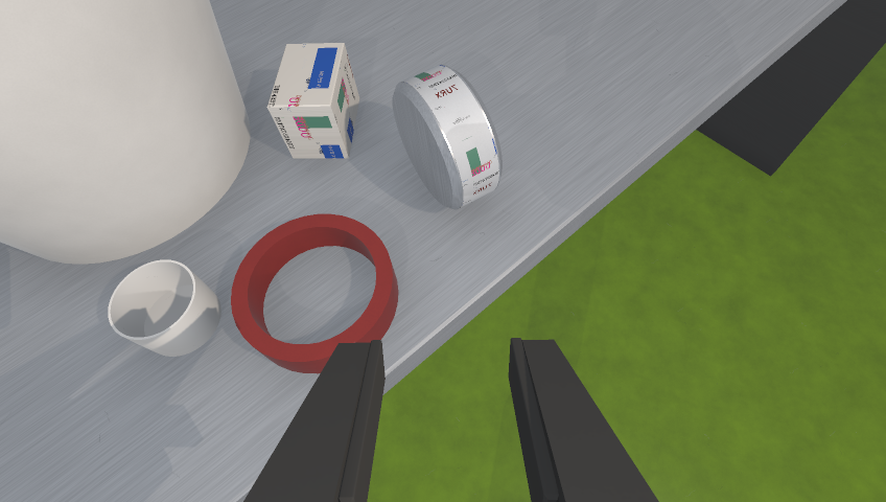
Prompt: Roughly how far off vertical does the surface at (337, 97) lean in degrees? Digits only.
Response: 1

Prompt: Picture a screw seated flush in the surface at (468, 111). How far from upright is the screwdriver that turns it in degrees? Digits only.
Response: 28

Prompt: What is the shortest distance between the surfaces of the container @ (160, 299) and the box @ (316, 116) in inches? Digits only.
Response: 4

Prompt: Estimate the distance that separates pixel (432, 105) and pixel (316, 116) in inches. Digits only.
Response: 4

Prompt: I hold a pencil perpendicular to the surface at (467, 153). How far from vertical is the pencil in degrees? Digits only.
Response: 55

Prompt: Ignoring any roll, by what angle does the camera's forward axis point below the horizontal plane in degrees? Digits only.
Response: 61

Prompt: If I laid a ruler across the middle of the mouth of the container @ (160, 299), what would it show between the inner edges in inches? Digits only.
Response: 2

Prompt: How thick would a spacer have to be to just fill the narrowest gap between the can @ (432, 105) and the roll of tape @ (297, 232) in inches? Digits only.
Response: 2

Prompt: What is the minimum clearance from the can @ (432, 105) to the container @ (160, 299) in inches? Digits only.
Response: 6

